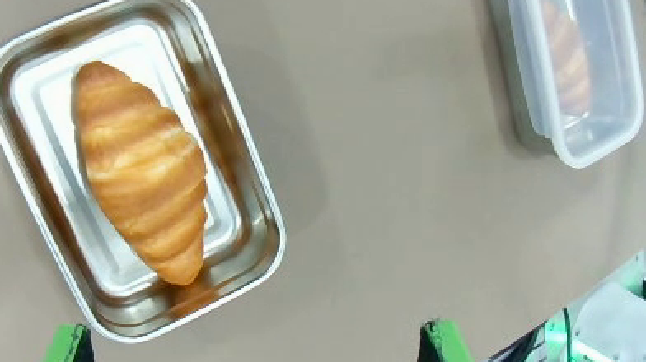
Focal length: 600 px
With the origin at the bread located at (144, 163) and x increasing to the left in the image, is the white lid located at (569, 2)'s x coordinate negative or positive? Negative
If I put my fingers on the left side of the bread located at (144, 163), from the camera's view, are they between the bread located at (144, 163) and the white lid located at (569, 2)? No
